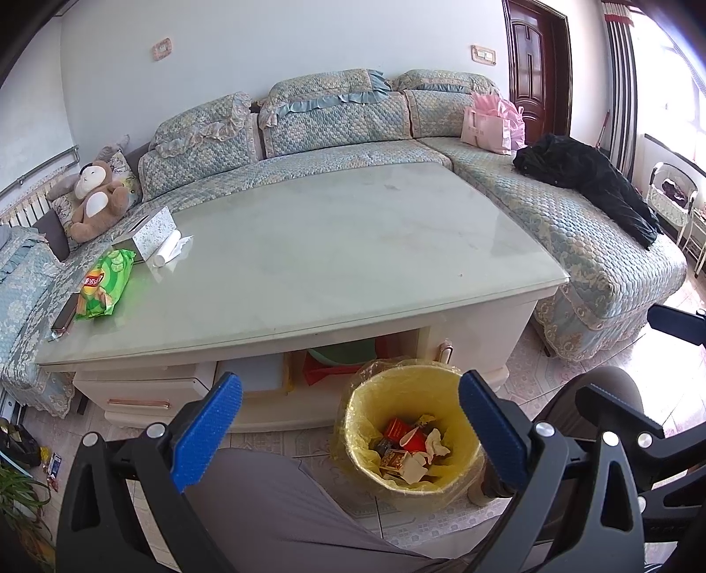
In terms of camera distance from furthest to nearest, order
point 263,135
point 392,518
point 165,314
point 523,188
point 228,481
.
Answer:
point 263,135 → point 523,188 → point 392,518 → point 165,314 → point 228,481

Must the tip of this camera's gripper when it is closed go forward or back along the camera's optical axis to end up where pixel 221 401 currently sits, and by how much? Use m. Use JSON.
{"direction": "back", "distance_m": 0.038}

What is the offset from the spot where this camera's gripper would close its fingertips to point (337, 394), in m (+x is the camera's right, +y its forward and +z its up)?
(-0.030, 0.505, -0.204)

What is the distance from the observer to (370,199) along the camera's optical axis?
64.8 centimetres

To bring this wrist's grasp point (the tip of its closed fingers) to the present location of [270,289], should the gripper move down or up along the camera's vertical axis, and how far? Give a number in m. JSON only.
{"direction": "up", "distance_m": 0.047}

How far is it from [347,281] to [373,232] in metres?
0.153

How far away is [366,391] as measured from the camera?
1.594 feet

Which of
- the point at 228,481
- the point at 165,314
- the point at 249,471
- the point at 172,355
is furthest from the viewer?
the point at 165,314

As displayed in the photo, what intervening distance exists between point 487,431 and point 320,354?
21.87 inches

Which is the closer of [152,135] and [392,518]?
[392,518]

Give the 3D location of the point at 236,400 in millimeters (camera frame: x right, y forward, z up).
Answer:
(-50, 106, -46)

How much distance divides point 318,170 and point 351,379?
0.936 meters

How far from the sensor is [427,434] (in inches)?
21.65

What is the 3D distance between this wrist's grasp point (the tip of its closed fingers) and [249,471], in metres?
0.219

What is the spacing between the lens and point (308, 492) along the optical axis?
9.71 inches

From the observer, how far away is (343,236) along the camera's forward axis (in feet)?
1.721

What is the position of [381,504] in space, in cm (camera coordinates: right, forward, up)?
(7.9, 52.2, -51.3)

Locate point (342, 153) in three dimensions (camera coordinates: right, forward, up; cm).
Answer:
(-3.7, 129.0, 75.8)

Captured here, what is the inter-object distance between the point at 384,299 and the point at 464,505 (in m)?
0.575

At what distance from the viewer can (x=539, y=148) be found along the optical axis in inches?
34.18

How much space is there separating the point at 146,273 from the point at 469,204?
821mm

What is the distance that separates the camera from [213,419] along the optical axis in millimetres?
85

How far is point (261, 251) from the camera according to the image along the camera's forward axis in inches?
20.55

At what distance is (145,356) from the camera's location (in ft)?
1.176

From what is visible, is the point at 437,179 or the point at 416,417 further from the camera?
the point at 437,179

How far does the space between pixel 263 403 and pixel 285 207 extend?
51.9 cm

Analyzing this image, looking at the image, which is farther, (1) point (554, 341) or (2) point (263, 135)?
(2) point (263, 135)
